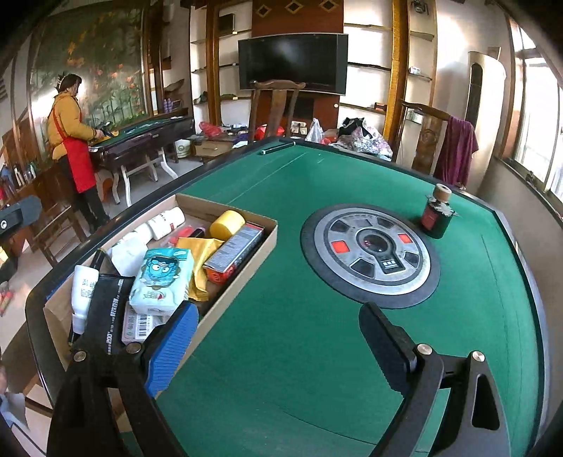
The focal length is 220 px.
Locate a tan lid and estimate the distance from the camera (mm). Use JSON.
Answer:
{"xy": [442, 192], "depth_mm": 280}

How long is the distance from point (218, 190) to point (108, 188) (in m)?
2.373

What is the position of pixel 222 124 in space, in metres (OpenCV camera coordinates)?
(-0.757, -1.612, 2.586)

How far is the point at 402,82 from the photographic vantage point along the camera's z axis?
1322mm

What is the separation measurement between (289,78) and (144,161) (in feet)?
5.440

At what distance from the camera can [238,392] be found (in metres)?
0.155

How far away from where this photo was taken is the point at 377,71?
1421 mm

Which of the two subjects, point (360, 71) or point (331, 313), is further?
point (360, 71)

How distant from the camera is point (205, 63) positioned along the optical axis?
2.012 meters

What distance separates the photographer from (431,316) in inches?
8.15

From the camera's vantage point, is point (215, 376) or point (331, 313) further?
point (331, 313)

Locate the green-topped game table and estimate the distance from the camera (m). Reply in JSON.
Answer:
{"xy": [282, 369], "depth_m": 0.174}

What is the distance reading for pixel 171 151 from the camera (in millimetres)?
2547

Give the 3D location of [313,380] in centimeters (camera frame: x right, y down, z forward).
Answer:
(3.2, 12.5, 16.5)

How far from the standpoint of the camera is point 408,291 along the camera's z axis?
23.7 cm

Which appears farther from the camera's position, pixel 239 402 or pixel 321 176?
pixel 321 176

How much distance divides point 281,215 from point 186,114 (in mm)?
3242

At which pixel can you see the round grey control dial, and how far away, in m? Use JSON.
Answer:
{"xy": [369, 253], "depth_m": 0.289}

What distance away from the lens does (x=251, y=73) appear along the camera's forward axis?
186.4cm

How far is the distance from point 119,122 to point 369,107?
10.185 ft
